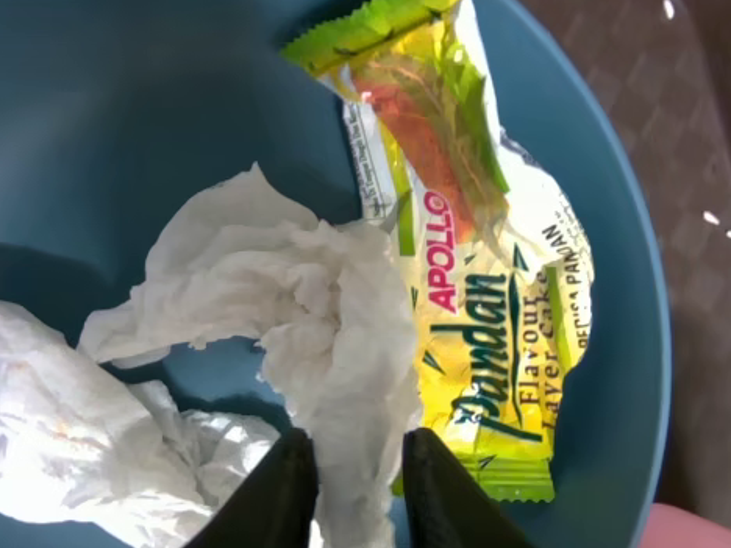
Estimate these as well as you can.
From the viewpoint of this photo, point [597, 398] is 12.2cm away.
